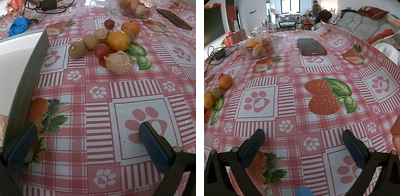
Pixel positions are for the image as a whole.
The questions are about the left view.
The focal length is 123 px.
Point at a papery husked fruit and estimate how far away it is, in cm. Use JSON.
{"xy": [118, 62], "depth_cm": 14.2}
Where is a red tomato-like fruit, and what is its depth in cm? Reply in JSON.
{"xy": [102, 50], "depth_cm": 16.7}
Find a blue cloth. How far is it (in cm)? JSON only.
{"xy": [18, 24], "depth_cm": 30.4}
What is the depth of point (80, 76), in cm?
16.0
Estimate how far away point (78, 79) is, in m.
0.157
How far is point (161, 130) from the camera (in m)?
0.106
